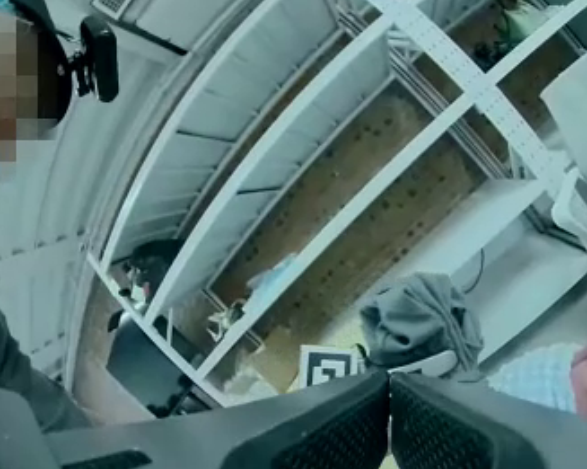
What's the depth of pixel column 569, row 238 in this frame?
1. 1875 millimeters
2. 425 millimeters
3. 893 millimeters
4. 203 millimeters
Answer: 3
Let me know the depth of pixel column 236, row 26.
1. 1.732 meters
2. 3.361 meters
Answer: 1
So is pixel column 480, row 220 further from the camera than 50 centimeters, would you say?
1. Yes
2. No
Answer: 1
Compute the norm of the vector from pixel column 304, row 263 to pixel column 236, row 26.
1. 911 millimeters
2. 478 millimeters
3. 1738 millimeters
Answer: 3
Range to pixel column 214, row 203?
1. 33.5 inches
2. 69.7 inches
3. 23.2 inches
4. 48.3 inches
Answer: 4
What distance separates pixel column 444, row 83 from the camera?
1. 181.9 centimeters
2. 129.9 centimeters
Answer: 2
